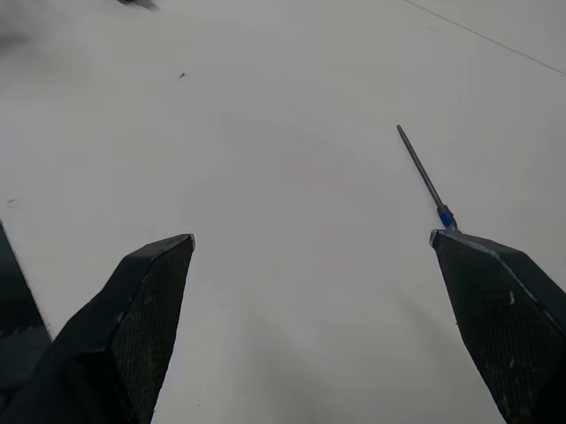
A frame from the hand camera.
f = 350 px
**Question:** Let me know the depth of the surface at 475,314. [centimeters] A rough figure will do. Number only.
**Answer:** 8

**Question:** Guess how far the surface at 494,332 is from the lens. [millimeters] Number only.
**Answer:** 72

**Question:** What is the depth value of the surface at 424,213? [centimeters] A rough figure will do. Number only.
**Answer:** 19

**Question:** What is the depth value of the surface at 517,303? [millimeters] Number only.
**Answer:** 66

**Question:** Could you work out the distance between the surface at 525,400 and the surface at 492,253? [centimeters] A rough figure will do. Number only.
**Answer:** 3

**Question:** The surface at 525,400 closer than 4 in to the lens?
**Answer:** yes

